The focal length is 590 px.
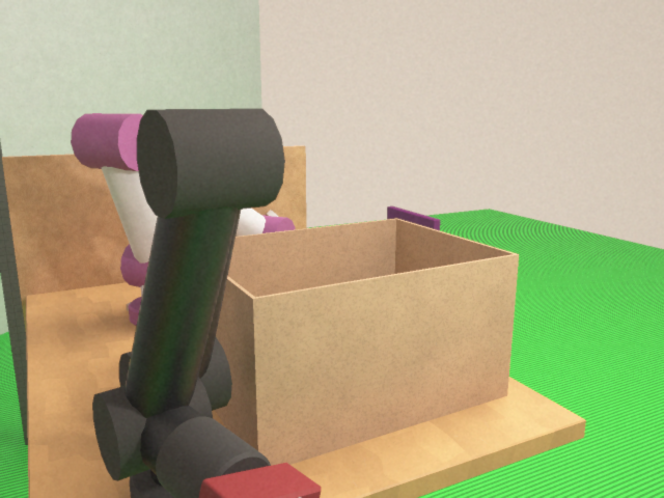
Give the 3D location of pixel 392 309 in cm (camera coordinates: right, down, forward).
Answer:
(7.7, 7.7, 74.1)

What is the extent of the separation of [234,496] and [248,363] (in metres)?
0.260

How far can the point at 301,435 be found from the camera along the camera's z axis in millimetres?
714

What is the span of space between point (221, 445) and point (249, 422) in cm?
22.7

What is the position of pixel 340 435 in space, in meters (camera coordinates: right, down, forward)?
(0.011, 0.236, 0.744)

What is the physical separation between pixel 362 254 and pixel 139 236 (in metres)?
0.417

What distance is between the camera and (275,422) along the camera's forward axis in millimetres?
692

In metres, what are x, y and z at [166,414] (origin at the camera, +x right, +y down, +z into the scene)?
(-0.151, 0.151, 0.536)

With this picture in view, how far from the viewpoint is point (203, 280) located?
0.492 m

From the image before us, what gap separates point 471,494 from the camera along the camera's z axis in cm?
189.6

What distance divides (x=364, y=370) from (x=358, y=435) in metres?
0.089

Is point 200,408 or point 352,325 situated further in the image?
point 352,325

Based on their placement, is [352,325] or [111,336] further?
[111,336]

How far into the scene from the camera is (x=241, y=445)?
48.8cm

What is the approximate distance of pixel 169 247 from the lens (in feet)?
1.563

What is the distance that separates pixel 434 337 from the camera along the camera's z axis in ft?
2.577

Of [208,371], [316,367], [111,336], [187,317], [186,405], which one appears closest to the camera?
[187,317]

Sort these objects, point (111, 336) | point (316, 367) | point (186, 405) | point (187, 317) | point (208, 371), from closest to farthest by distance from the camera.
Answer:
1. point (187, 317)
2. point (186, 405)
3. point (208, 371)
4. point (316, 367)
5. point (111, 336)

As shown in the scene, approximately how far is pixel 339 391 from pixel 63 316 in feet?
2.418

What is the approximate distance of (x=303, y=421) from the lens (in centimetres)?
71.1

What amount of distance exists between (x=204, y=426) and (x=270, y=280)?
1.580 ft

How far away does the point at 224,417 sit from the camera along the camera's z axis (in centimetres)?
80.0
